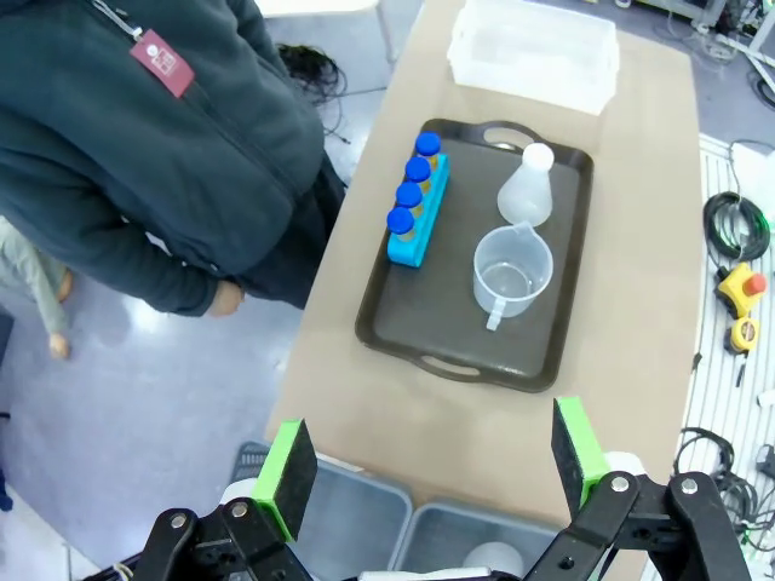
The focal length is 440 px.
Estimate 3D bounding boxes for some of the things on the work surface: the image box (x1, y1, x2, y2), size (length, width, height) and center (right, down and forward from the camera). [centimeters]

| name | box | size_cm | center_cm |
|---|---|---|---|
| clear plastic container | [406, 156, 432, 194] | [3.2, 3.1, 11.7] | [5.0, -14.4, 62.2] |

